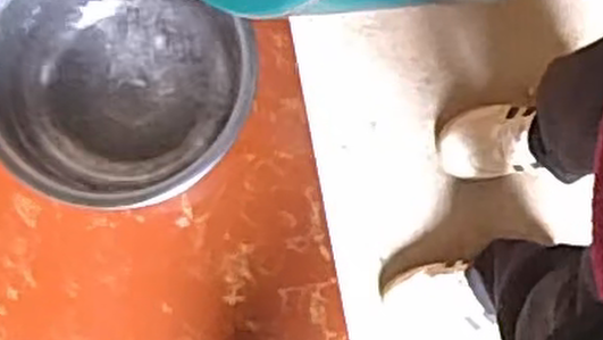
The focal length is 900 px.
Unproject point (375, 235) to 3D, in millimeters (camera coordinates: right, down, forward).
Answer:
(98, 87, 1198)

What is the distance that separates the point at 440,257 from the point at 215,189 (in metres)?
0.650

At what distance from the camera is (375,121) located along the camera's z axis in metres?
1.213

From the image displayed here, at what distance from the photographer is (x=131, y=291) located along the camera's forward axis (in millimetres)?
569

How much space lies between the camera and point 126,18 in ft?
1.885

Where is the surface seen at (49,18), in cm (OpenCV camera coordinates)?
(-16.2, -9.7, 57.6)

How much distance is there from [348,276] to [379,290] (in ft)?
0.147

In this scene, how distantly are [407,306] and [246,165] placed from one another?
24.90 inches

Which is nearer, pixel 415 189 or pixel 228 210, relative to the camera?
pixel 228 210

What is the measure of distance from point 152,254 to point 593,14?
34.69 inches

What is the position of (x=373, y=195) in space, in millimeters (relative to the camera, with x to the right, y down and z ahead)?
(96, 33, 1208)

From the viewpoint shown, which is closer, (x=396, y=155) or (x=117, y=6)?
(x=117, y=6)

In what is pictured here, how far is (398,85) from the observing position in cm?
121.8

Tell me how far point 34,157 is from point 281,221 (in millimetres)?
154

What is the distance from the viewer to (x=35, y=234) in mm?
574

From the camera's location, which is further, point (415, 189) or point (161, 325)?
point (415, 189)

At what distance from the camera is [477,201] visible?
1.185m

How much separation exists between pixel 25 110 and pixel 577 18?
2.976ft

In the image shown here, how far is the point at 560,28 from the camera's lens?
124.0 cm

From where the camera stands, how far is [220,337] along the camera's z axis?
0.561m

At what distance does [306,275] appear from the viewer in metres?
0.567
